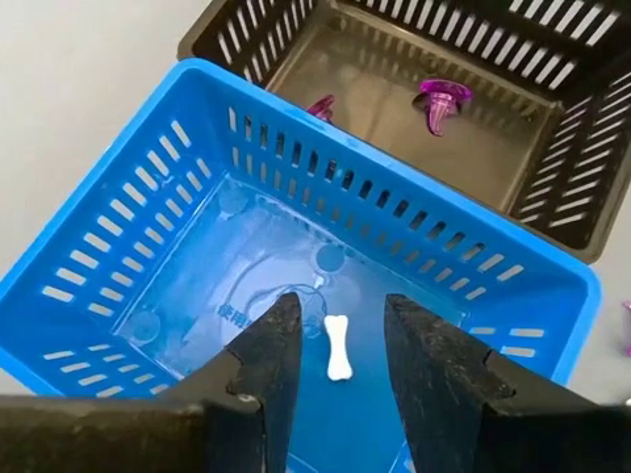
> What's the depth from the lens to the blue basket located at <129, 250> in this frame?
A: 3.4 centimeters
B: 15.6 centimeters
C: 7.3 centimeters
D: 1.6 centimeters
B
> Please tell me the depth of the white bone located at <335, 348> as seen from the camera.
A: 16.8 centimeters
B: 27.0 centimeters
A
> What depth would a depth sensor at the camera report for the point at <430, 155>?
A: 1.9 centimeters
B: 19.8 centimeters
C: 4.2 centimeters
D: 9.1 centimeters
B
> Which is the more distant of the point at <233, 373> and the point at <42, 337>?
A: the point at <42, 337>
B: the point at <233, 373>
A
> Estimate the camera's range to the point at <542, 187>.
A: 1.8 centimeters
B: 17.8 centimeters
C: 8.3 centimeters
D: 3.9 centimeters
B
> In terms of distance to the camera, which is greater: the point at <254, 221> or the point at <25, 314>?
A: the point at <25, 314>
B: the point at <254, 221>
B
